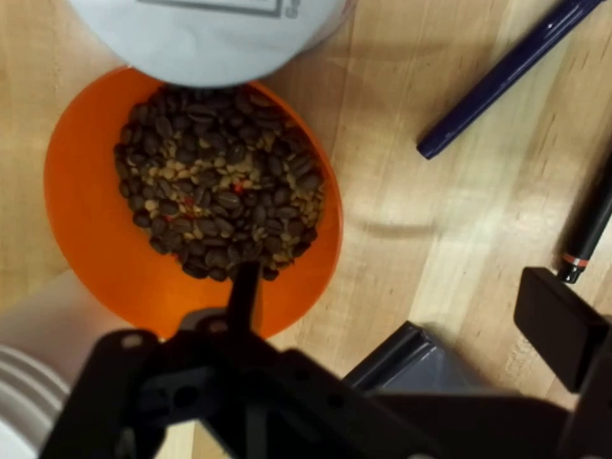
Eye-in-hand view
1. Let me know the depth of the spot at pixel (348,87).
20.2 cm.
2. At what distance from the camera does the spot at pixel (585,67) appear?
18.3 cm.
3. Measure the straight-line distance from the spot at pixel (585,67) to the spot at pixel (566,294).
10.1 cm.
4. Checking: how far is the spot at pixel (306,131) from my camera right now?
16.4 cm.
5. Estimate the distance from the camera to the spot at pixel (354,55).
19.7 cm.
